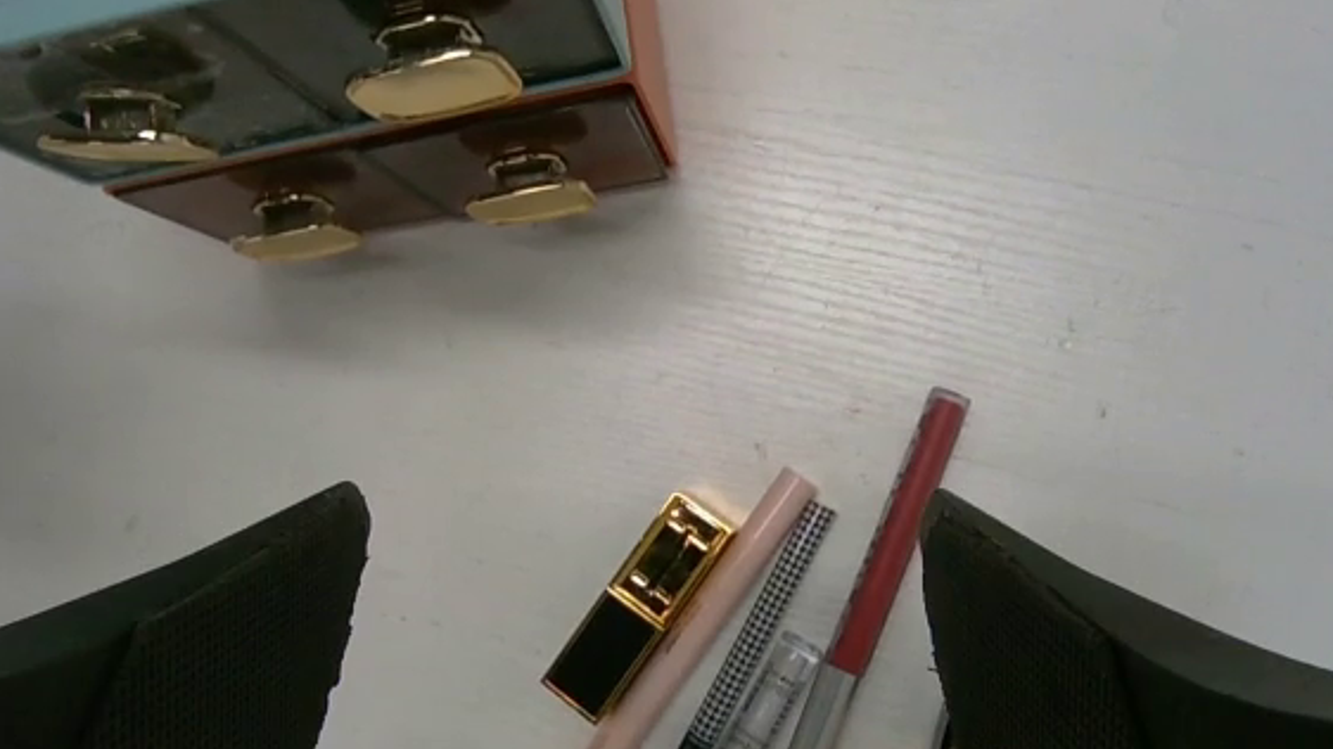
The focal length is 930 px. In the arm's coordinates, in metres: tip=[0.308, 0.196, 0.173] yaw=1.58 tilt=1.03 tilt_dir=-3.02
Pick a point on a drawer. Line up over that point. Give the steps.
Drawer: at (432, 31)
Spot straight below the gripper: (744, 520)
Gap right in the image: about -0.056 m
Gap up in the image: about 0.107 m
Image right, in the arm's axes = (cos(yaw), sin(yaw)) = (cos(1.58), sin(1.58)) = (-0.009, 1.000)
Image up, in the arm's axes = (-sin(yaw), cos(yaw)) = (-1.000, -0.009)
Move = gap right * image right + gap up * image up = -0.056 * (-0.009, 1.000) + 0.107 * (-1.000, -0.009) = (-0.106, -0.057) m
Target = tip + move = (0.308, 0.196) + (-0.106, -0.057) = (0.202, 0.139) m
Length of the move = sqrt((-0.106)^2 + (-0.057)^2) = 0.120 m
Lined up before moving (within 0.02 m)? 0.120 >= 0.02, so no
